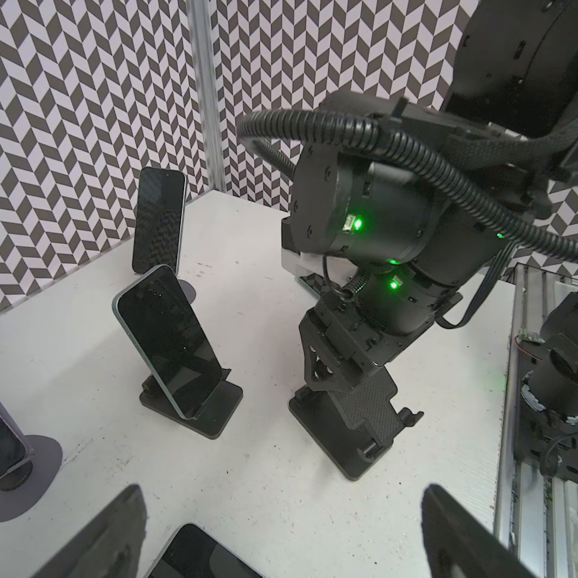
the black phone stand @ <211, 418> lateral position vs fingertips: 7.2 centimetres left
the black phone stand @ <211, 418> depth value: 38.6 centimetres
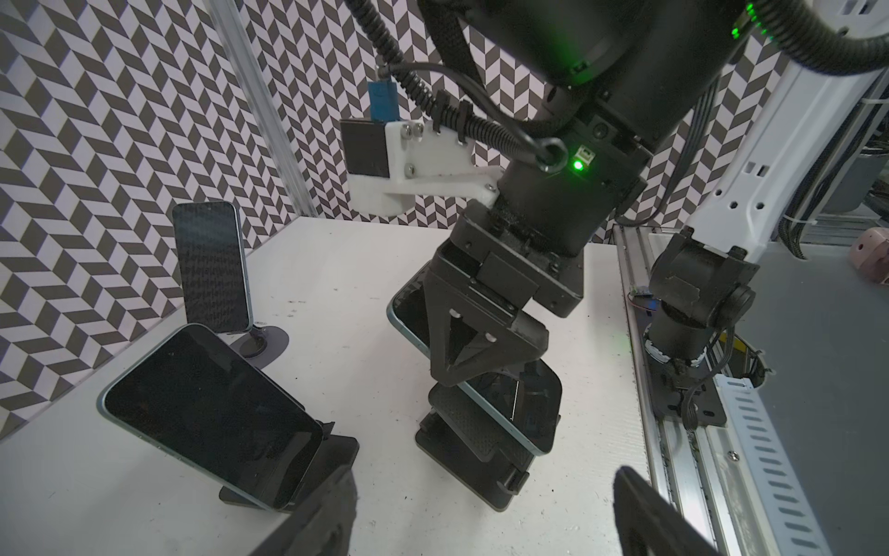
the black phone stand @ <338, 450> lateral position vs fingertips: 14.1 centimetres left
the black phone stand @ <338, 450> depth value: 32.1 centimetres
